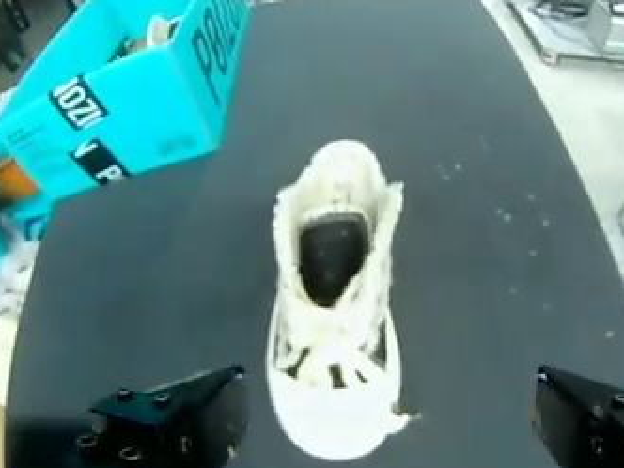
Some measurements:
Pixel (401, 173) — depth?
The z-distance from the camera to pixel (401, 173) is 15.5in.
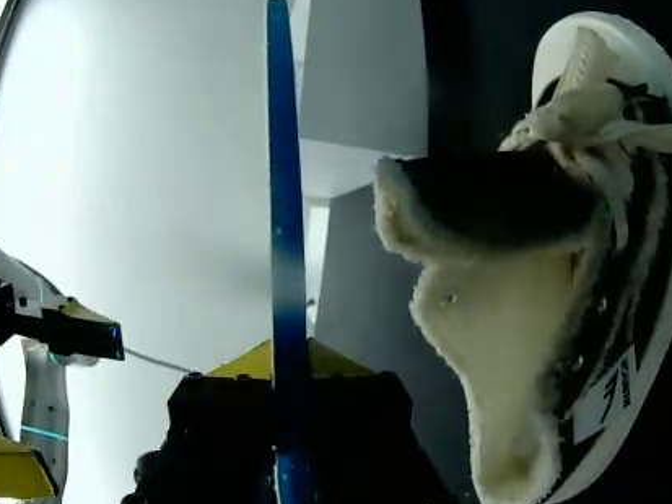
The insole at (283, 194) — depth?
The z-distance from the camera to the insole at (283, 194) is 3.3in.
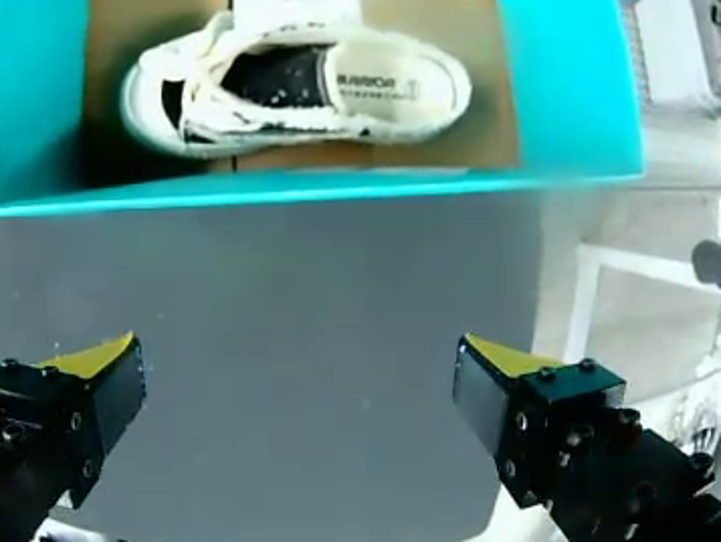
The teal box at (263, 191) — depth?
The z-distance from the camera to the teal box at (263, 191) is 7.4in.
